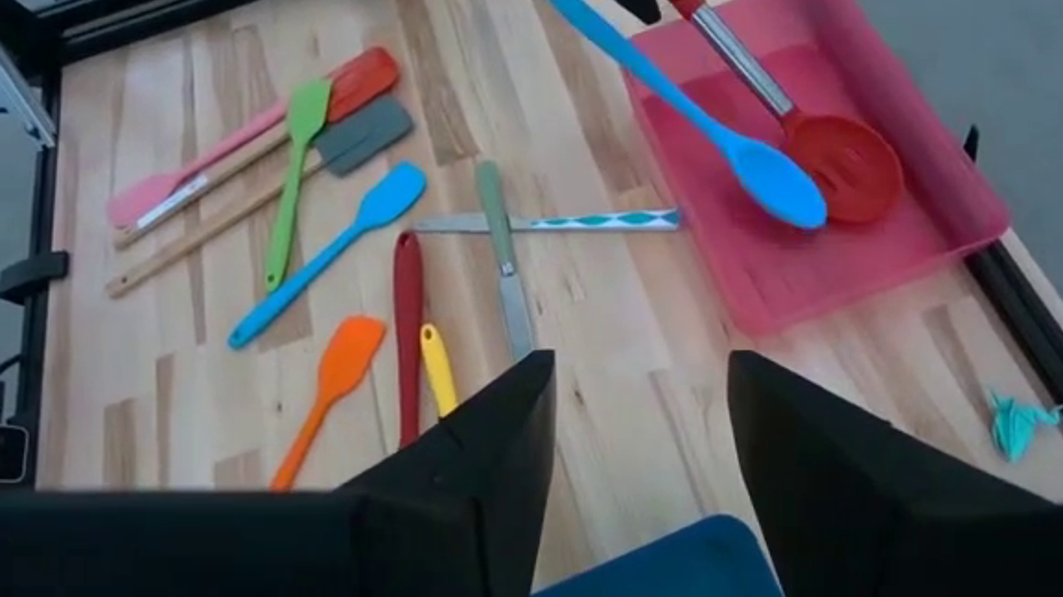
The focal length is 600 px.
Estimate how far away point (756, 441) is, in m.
0.09
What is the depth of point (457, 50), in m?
0.58
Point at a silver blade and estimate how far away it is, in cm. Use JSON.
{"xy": [516, 316], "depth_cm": 46.1}
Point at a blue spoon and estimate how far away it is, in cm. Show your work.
Position in the image: (397, 192)
Edge pixels: (229, 345), (421, 170)
Span in pixels = √((421 - 229)² + (345 - 170)²) = 260 px
Actual span ≈ 21.1 cm
Distance from the camera = focal length × actual span / span in pixels = 600 × 21.1 / 260 = 48.7 cm
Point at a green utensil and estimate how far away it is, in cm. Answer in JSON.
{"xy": [312, 94], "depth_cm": 56.0}
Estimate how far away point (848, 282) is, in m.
0.44
